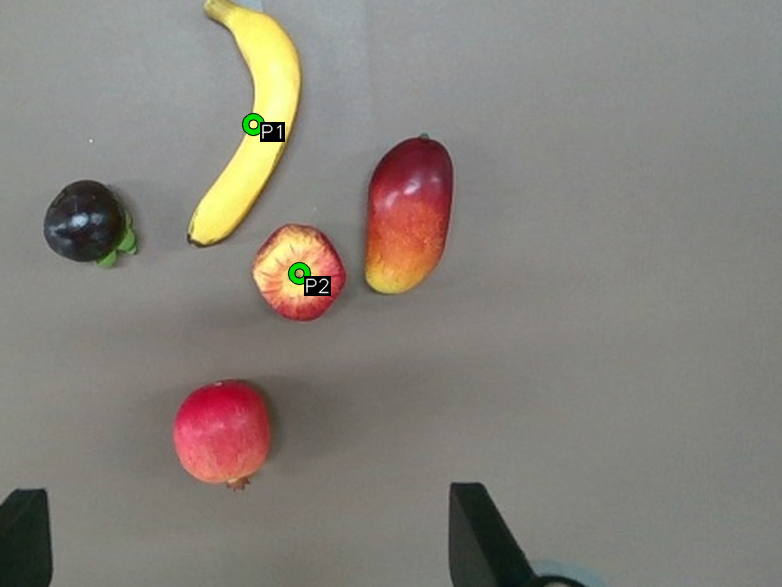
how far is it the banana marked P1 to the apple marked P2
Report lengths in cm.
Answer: 11.6 cm.
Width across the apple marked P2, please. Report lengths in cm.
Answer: 6.3 cm.
